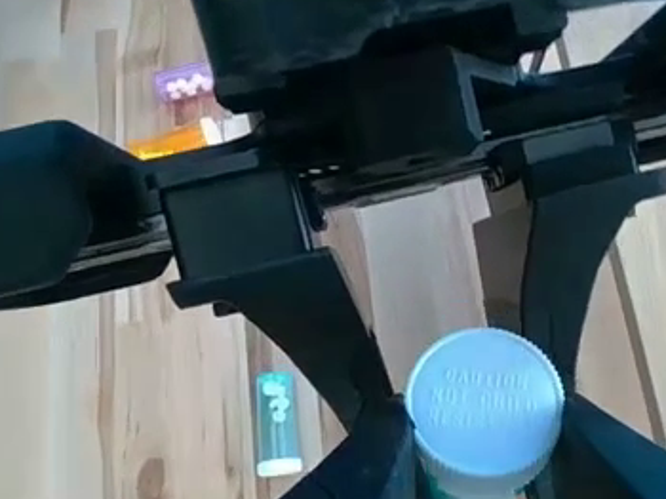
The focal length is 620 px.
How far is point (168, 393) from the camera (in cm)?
40.4
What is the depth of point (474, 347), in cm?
10.4
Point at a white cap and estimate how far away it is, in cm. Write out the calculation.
Location: (484, 387)
Endpoints: (465, 329), (512, 492)
Size in the image = √((512 - 465)² + (492 - 329)²) = 170 px
Actual size ≈ 2.7 cm
Distance = focal length · actual size / size in the image = 620 · 2.7 / 170 = 9.8 cm
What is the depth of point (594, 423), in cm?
9.2
